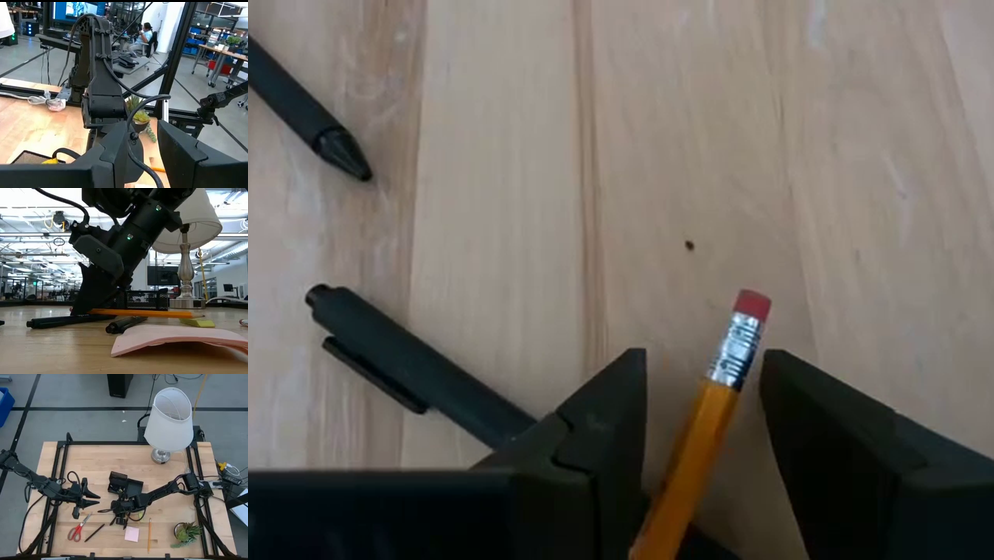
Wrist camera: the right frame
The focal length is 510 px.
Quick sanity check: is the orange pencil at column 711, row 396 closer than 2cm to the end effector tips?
Yes.
